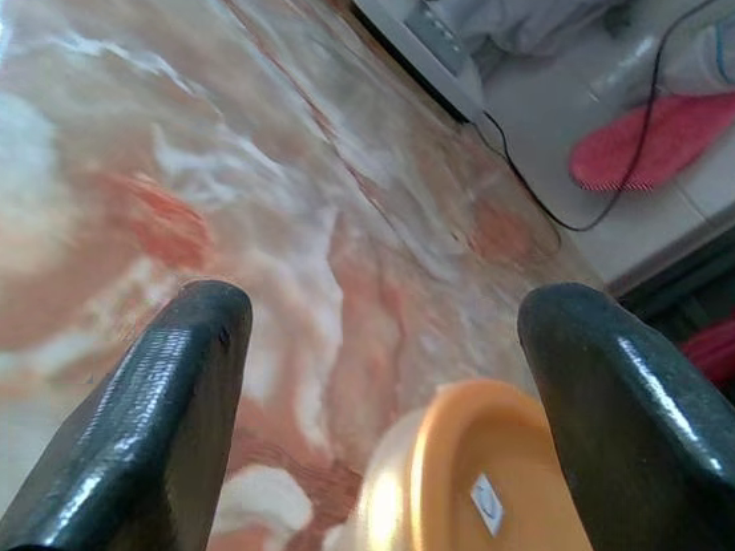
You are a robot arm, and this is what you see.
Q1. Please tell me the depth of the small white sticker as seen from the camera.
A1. I'd say 0.127 m.

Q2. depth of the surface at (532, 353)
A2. Estimated at 0.099 m.

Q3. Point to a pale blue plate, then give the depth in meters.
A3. I can't tell, because I don't see any pale blue plate.

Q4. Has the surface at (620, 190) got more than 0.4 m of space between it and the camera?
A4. Yep.

